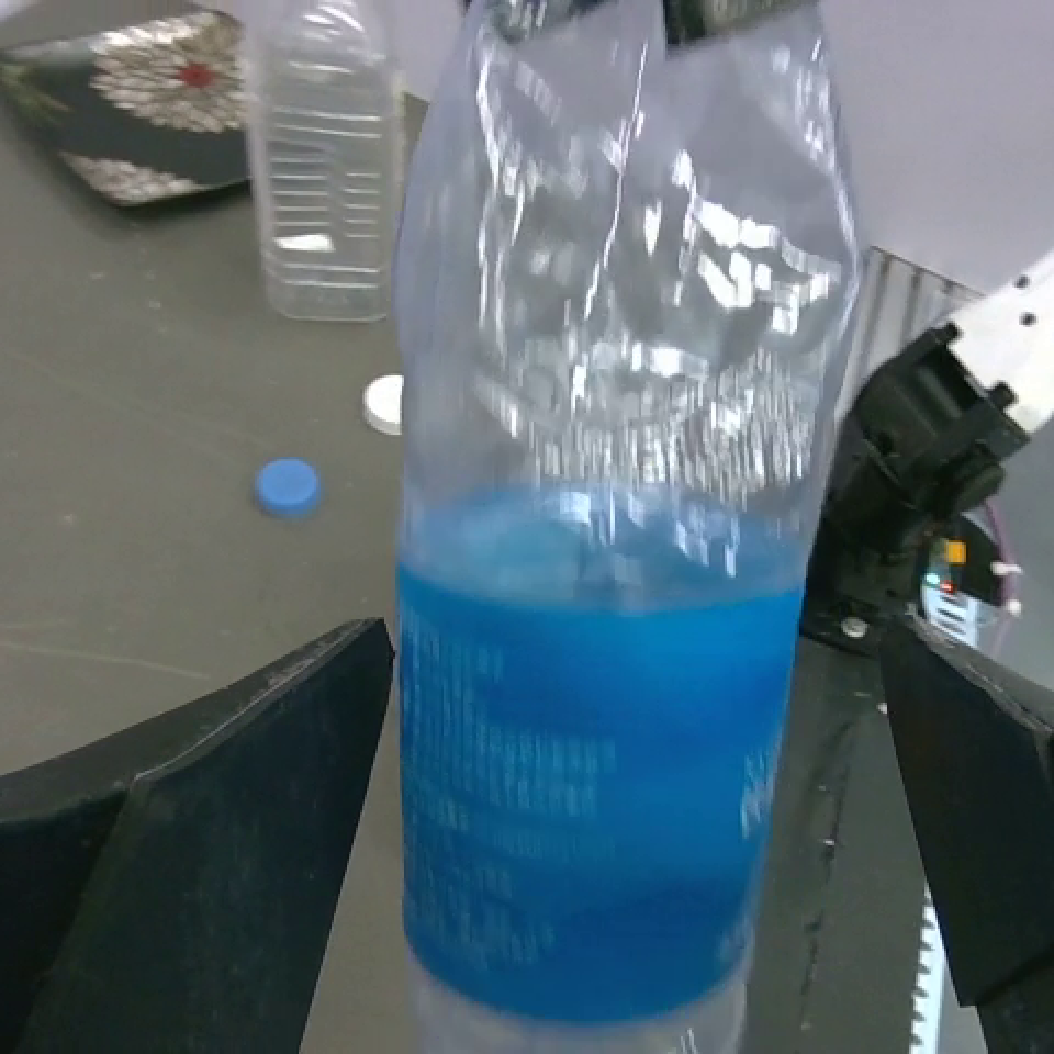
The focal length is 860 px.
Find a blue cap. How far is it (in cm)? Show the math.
Location: (286, 484)
Opposite edges: (255, 488), (319, 488)
Size in pixels = 319 - 255 = 64 px
Physical size ≈ 3.4 cm
Distance = focal length · physical size / size in pixels = 860 · 3.4 / 64 = 45.7 cm
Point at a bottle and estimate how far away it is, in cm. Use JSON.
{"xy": [319, 60], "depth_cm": 43.0}
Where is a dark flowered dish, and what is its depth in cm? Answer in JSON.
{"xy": [135, 104], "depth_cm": 62.7}
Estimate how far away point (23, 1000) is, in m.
0.066
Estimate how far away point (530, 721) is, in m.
0.107
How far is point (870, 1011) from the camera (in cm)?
40.2
